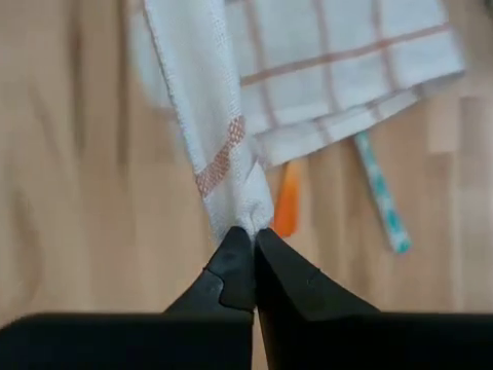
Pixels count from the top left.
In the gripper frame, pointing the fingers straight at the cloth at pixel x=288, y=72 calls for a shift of 1.6 inches right and 1.8 inches up.
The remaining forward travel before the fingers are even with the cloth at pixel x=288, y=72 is 7.0 inches.
